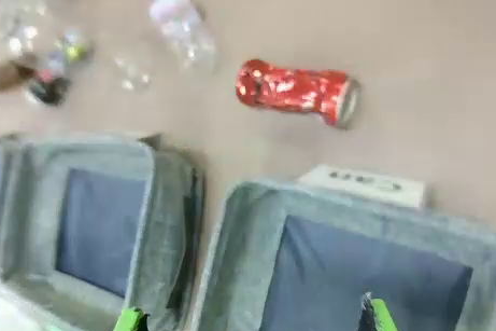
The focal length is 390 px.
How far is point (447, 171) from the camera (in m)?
0.35
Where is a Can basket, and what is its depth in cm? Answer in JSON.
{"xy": [222, 292], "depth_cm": 41.2}
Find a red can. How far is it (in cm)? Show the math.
Location: (296, 88)
Endpoints: (237, 74), (356, 103)
Apparent span = √((356 - 237)² + (103 - 74)²) = 122 px
Physical span ≈ 12.7 cm
Depth = focal length × physical span / apparent span = 390 × 12.7 / 122 = 40.6 cm
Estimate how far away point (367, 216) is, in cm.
37.0
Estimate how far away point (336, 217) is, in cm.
38.6
